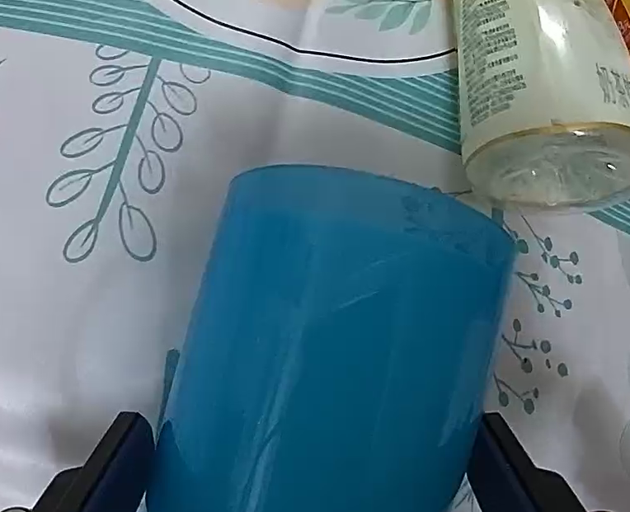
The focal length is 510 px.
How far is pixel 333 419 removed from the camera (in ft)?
0.282

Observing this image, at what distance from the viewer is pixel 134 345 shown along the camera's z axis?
133 millimetres

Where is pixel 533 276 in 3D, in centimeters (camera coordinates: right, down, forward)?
(8.2, 0.7, 17.7)

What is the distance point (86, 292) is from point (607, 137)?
151 millimetres

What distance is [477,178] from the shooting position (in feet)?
0.512

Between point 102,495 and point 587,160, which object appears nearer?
point 102,495

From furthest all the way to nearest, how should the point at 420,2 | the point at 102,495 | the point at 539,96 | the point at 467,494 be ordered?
the point at 420,2, the point at 467,494, the point at 539,96, the point at 102,495

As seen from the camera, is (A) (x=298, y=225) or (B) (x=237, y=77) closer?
(A) (x=298, y=225)

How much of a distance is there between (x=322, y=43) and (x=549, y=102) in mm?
82

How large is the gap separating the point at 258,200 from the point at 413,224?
32mm

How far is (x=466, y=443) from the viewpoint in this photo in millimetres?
98

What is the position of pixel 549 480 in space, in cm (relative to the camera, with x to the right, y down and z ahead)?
(4.5, 4.2, 8.3)

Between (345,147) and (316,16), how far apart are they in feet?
0.173

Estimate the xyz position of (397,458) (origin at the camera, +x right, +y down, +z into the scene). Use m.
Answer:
(0.015, 0.037, 0.087)

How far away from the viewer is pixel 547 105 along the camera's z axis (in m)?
0.122

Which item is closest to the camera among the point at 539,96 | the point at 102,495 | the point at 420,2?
the point at 102,495

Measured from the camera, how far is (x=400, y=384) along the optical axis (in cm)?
8.8

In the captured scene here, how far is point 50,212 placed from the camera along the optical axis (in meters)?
0.132

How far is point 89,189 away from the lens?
0.448 feet

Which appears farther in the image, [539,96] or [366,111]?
[366,111]

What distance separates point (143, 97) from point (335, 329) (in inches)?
4.03

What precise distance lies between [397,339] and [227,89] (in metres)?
0.104

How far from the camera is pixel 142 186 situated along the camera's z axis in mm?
141
